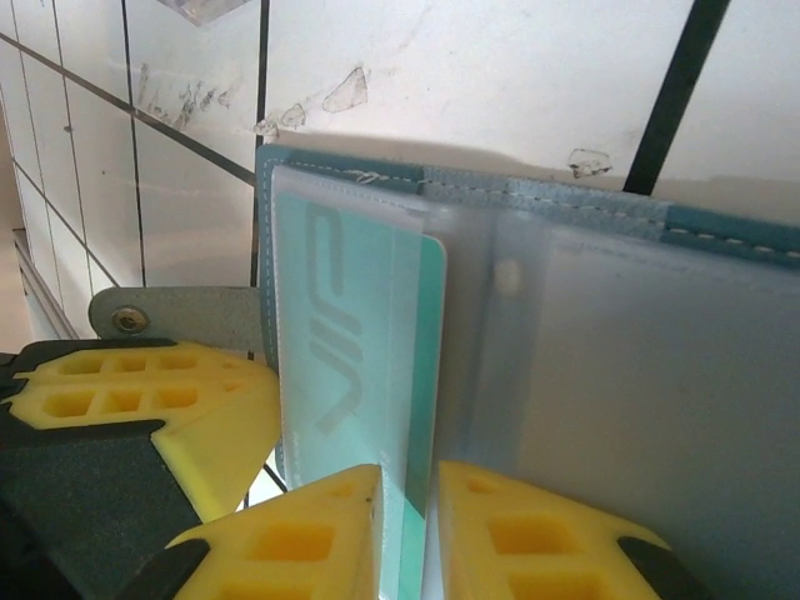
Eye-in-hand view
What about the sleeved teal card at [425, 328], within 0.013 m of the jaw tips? No.
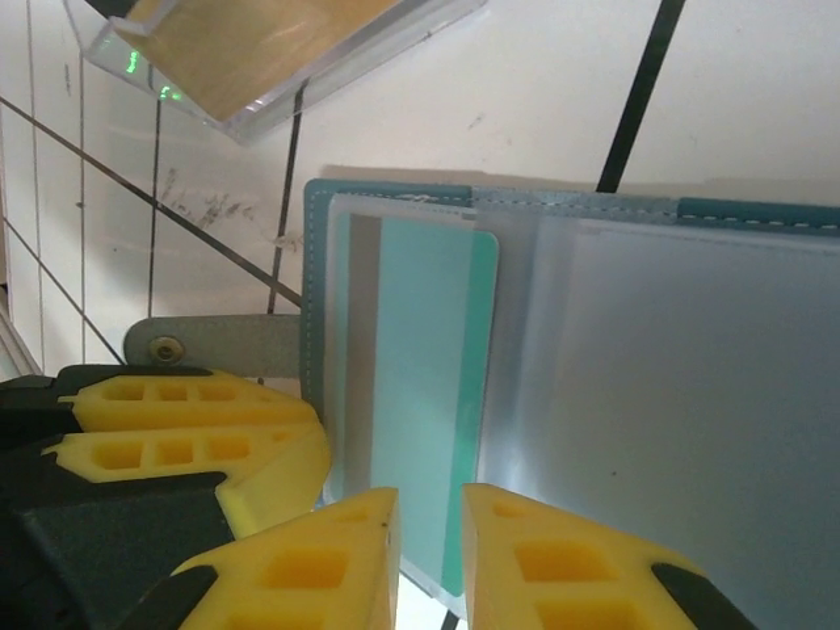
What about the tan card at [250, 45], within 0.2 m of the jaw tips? Yes.
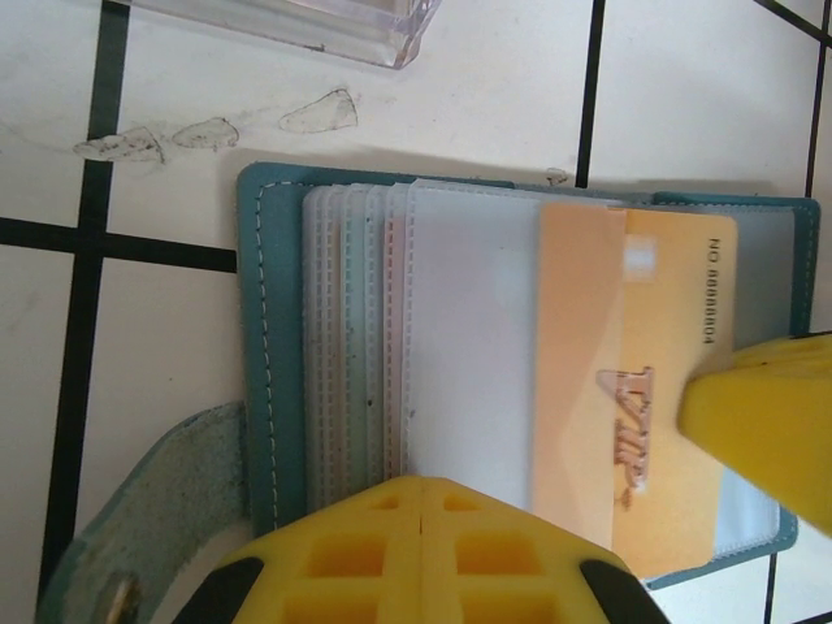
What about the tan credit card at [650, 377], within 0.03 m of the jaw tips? No.
